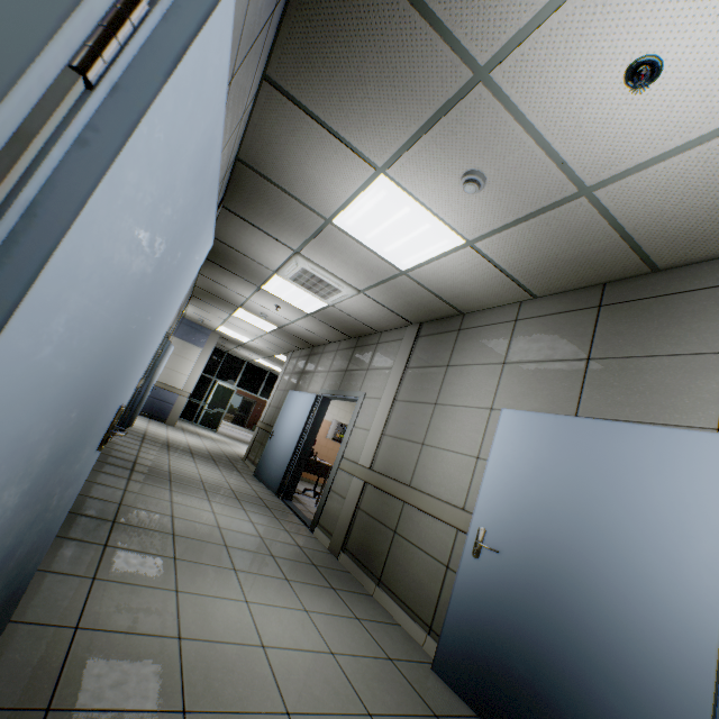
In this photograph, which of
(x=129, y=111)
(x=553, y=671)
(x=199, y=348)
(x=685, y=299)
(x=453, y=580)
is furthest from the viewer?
(x=199, y=348)

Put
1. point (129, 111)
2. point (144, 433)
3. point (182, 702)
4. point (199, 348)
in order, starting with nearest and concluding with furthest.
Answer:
1. point (129, 111)
2. point (182, 702)
3. point (144, 433)
4. point (199, 348)

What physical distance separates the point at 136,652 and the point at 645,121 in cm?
366

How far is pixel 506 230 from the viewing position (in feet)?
9.43

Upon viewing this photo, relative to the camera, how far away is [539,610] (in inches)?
88.6

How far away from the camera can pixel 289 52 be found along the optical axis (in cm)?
215

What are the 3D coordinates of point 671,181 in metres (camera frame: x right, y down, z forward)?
(1.78, -1.01, 2.05)

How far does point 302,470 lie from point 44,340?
258 inches

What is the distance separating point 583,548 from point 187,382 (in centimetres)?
1167

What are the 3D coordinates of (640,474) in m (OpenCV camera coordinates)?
(1.68, 0.69, 2.15)

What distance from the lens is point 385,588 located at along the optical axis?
3.61m

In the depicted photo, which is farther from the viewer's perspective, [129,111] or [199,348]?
[199,348]

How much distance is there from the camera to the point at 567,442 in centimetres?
255

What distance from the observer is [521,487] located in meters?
2.67

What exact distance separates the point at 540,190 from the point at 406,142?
0.97 meters

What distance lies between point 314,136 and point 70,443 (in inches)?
99.7

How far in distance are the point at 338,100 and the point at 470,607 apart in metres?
3.59

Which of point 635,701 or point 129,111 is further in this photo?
point 635,701

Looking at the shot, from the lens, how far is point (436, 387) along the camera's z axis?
170 inches

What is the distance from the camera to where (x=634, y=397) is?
2488mm

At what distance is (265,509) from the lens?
5484 millimetres

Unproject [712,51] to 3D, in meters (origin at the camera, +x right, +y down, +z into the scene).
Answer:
(1.47, -1.28, 1.49)

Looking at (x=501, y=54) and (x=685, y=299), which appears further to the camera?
(x=685, y=299)
